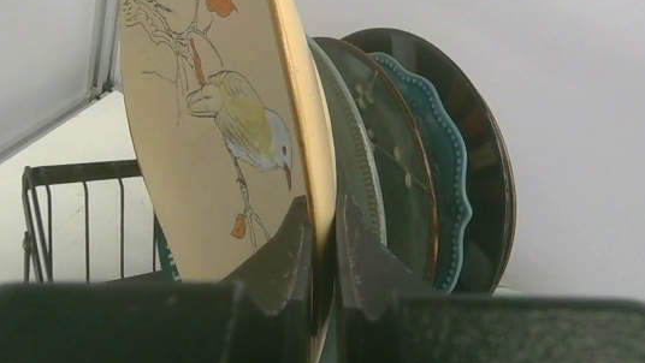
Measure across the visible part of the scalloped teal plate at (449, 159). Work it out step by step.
Real size ≈ 12.1 cm
Opposite edges: (411, 70), (462, 264)
Apparent size = √((462 - 411)² + (264 - 70)²) = 201 px
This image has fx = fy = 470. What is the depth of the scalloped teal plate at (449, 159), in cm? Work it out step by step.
Distance = focal length × real size / apparent size = 470 × 12.1 / 201 = 28.3 cm
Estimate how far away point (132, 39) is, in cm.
24.1
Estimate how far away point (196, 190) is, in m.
0.235
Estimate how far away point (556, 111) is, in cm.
63.6
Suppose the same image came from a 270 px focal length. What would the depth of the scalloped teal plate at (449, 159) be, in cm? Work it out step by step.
Distance = focal length × real size / apparent size = 270 × 12.1 / 201 = 16.3 cm
